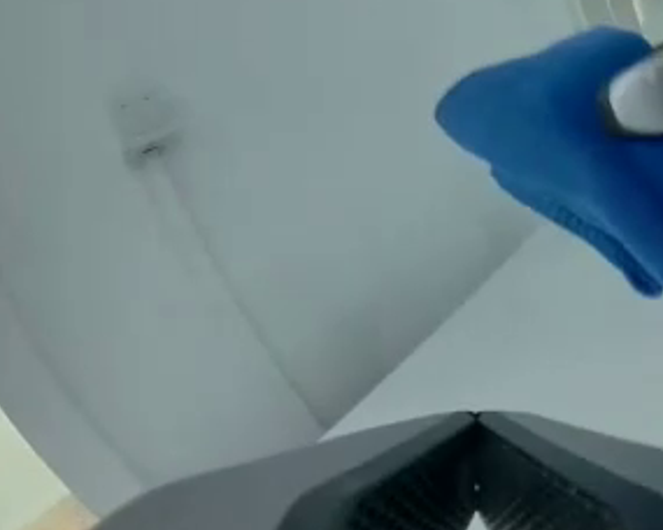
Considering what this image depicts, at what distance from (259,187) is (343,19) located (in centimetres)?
37.8

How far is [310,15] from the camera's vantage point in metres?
0.592

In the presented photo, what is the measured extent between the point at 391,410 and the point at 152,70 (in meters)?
0.622

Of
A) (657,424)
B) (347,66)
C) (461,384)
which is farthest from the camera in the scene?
(347,66)

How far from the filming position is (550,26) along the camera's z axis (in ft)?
3.286

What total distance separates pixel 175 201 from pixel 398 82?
49.5cm

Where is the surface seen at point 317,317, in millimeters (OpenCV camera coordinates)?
(-26, 92, 642)

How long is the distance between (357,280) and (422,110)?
405 mm

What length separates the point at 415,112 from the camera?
0.718 m

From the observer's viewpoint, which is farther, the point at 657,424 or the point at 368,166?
the point at 368,166

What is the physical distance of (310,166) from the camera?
24.47 inches

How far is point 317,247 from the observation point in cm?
63.8

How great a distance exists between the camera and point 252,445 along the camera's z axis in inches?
23.06

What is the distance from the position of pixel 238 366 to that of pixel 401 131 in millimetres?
540

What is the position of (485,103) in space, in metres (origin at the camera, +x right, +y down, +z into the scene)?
(0.053, -0.060, 0.111)

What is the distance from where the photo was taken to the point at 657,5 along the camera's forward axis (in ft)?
6.020

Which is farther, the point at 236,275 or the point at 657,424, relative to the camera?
the point at 236,275

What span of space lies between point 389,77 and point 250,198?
0.387 meters

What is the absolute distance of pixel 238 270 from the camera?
0.578m

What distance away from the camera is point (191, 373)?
547 mm

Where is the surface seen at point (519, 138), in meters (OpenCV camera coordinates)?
(0.061, -0.043, 0.101)

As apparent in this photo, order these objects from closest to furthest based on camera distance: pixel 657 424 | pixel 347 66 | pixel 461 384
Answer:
pixel 657 424, pixel 461 384, pixel 347 66

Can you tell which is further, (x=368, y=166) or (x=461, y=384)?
(x=368, y=166)
